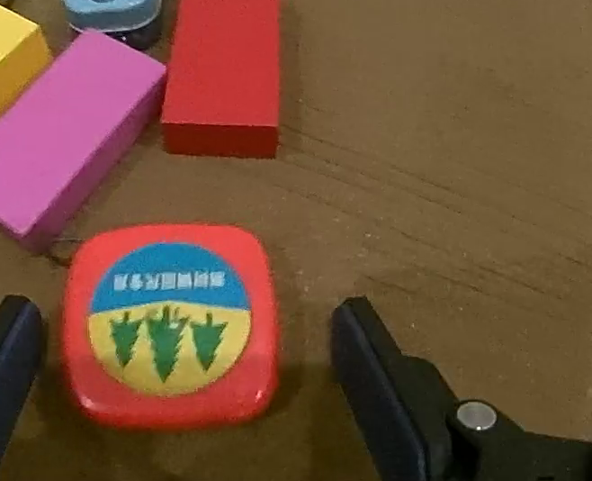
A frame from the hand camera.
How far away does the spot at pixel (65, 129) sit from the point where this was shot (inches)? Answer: Somewhere near 5.1 inches.
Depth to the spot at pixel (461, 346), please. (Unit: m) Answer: Roughly 0.127 meters from the viewpoint.
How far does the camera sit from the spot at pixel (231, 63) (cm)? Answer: The spot at pixel (231, 63) sits about 14.2 centimeters away.
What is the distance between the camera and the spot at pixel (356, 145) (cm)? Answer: It's about 14.6 centimeters away.
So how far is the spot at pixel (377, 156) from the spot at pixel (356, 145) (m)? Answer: The distance is about 0.006 meters.
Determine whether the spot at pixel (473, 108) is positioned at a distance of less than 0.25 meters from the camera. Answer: Yes
